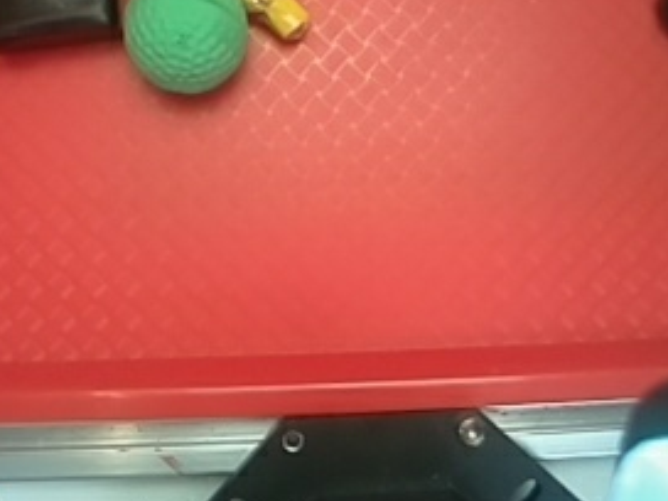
[request] Give me the range from the camera to the green ball at (187, 30). In mm, please. Format: JSON
[reply] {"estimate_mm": 250}
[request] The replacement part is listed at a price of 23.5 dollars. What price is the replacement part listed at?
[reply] The replacement part is listed at 23.5 dollars.
[request] How far is pixel (13, 99) from where the picture was taken? In mm, please. Format: JSON
[reply] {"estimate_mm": 279}
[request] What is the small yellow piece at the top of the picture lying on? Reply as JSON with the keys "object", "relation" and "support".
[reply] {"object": "small yellow piece", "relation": "on", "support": "red tray"}
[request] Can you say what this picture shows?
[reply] A red tray with a woven-pattern surface holds a green ball, a small yellow piece and a black item near the top edge, with a black bracket and a metal rail below the tray.
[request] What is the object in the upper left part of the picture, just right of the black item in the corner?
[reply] It is a green ball with a textured surface.
